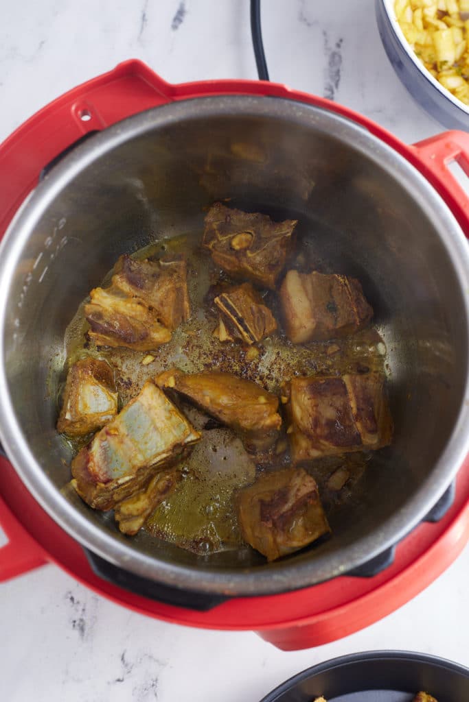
Euclidean the seared meat at <130, 449>–pixel <345, 583> (m)	0.147
pixel <345, 583> or pixel <174, 389> nearer camera	pixel <345, 583>
the seared meat at <130, 449> z distance from camera (m)	0.453
